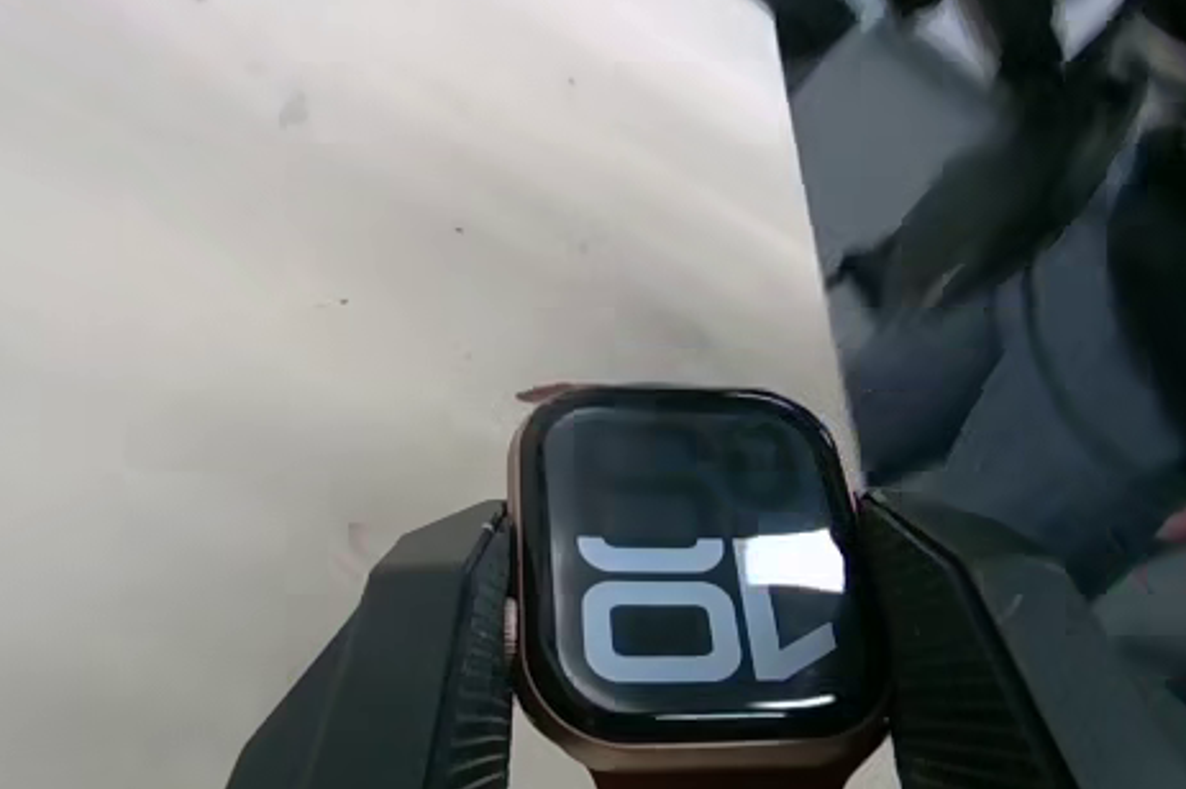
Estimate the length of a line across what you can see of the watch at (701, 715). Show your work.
Physical span ≈ 3.1 cm
Endpoints: (532, 718), (885, 712)
Span in the image = √((885 - 532)² + (718 - 712)²) = 353 px
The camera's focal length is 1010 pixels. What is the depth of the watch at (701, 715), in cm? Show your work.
Distance from the camera = focal length × physical span / span in the image = 1010 × 3.1 / 353 = 8.9 cm
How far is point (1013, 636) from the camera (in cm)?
6.9
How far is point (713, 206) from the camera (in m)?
0.364
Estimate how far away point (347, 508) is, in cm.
19.6
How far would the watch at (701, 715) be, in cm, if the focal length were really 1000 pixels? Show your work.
Distance from the camera = focal length × physical span / span in the image = 1000 × 3.1 / 353 = 8.8 cm
